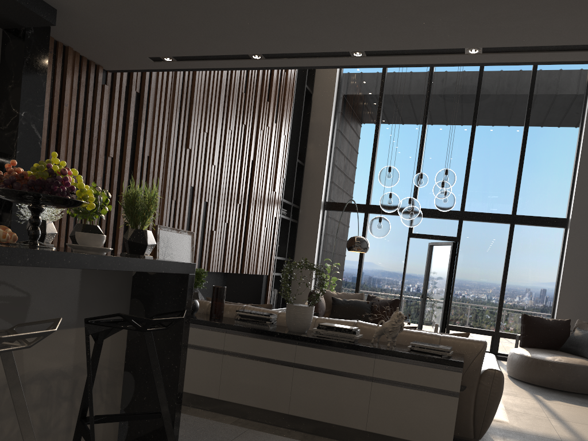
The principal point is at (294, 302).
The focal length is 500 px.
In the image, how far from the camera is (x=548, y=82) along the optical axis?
855 centimetres

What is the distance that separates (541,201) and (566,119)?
1.39 meters

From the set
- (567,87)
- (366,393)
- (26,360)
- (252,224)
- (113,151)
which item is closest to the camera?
(26,360)

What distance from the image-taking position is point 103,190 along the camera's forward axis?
222 cm

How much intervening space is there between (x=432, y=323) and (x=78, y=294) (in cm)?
835

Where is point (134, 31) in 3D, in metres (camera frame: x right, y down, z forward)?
(-1.08, -1.84, 3.42)

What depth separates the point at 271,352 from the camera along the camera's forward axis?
12.2 feet

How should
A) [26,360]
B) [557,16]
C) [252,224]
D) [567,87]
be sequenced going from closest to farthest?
[26,360], [557,16], [252,224], [567,87]

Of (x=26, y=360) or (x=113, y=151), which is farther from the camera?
(x=113, y=151)

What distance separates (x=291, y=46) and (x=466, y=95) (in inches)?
265

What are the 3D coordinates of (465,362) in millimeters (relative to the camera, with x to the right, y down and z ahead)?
(1245, 438, 3650)

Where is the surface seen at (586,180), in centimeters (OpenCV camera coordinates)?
(476, -199, 817)

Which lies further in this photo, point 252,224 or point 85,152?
point 252,224

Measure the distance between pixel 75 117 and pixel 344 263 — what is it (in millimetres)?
6444

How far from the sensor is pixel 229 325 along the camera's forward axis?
381cm

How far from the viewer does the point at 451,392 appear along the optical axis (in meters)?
3.30

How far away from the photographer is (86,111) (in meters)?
4.07

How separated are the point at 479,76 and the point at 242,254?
5392 millimetres

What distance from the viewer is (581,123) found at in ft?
27.3

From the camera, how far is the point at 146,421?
2328 mm

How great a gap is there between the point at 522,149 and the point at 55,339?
8.70 m

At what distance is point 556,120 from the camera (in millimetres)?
8527
